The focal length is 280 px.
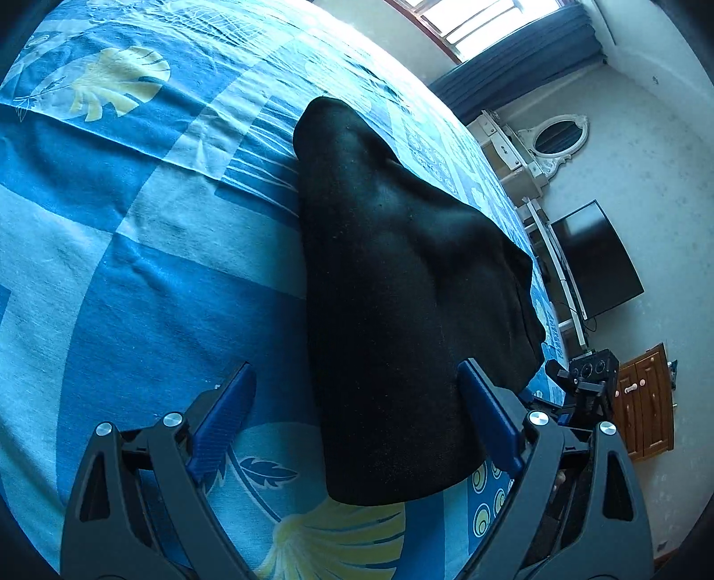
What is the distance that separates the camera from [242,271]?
124mm

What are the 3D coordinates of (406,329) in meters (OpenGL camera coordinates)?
(0.020, -0.016, -0.106)

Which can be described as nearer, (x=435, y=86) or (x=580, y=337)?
(x=580, y=337)

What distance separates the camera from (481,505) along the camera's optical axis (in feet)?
0.561

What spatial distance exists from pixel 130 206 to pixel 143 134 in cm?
5.6

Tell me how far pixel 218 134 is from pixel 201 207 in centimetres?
6.7

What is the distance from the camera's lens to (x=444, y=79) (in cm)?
207.0

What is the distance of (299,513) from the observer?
89mm

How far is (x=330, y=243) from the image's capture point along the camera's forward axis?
0.407 ft

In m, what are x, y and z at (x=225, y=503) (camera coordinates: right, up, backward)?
(-0.050, -0.083, -0.073)

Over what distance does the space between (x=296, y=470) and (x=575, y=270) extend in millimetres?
2139

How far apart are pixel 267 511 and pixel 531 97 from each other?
144.82 inches

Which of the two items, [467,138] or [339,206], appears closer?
[339,206]

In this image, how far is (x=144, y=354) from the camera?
7.9 centimetres

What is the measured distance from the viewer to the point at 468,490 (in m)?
0.167

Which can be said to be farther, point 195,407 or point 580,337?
point 580,337

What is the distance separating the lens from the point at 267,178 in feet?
0.523
